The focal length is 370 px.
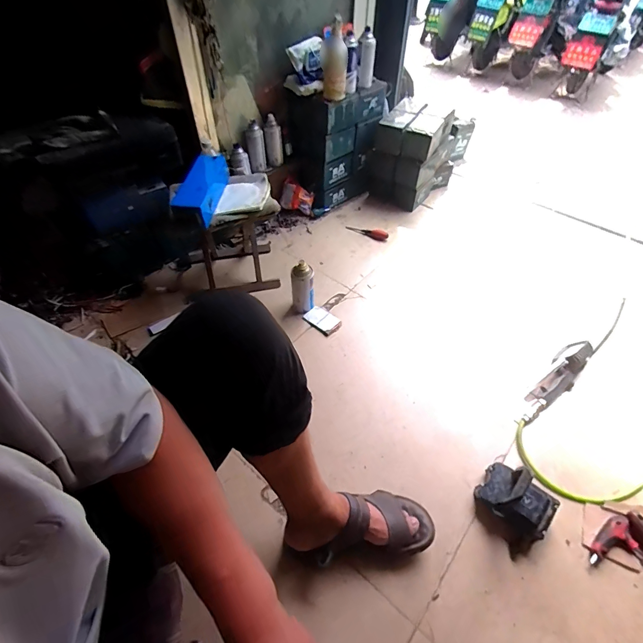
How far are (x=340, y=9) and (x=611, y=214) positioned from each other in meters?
1.403

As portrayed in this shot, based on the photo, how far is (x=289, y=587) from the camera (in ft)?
2.309

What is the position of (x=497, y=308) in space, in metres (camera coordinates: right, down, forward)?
(0.568, -0.042, 1.206)

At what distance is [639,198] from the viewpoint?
1760 mm

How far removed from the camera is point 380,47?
1598mm

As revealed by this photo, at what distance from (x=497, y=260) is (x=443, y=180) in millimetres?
497

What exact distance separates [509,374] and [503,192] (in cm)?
105.7

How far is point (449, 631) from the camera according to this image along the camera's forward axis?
2.189 feet

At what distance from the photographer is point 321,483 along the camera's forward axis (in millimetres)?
614

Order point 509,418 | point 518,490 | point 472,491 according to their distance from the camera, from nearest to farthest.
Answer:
point 518,490
point 472,491
point 509,418

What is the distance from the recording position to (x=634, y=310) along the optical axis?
1.178 meters

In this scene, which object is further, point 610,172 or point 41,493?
point 610,172

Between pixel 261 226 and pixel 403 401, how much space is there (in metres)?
0.838

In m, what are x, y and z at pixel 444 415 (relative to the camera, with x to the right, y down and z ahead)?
(0.307, 0.235, 0.933)

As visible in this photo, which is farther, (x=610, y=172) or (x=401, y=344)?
(x=610, y=172)

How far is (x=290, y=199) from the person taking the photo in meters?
1.444

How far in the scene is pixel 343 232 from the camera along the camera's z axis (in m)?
1.432

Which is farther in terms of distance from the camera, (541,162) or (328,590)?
(541,162)

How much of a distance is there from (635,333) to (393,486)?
2.942ft

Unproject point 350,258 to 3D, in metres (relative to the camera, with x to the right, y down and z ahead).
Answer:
(0.105, -0.228, 1.341)

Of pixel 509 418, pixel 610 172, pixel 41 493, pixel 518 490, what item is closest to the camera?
pixel 41 493

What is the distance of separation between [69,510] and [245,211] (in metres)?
0.855

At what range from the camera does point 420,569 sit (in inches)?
28.53
